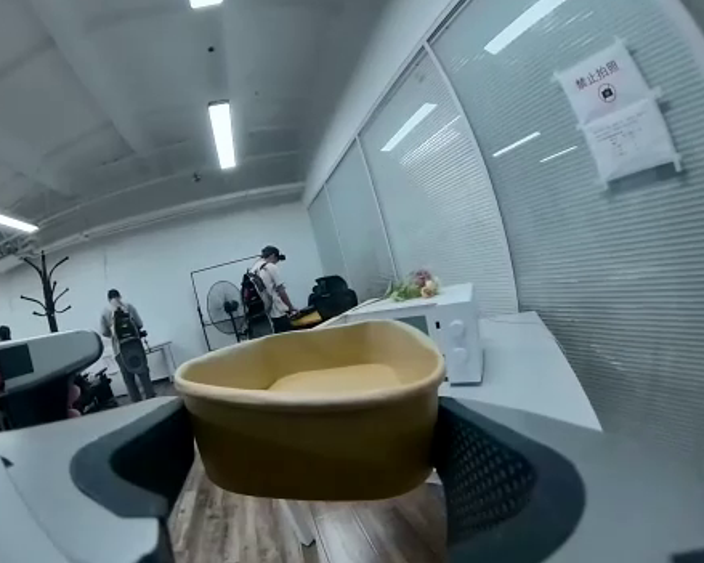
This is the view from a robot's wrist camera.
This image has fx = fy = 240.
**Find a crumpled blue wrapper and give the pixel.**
I can't answer that: there isn't a crumpled blue wrapper in the photo.

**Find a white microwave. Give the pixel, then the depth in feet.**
x=436, y=328, 2.5 ft

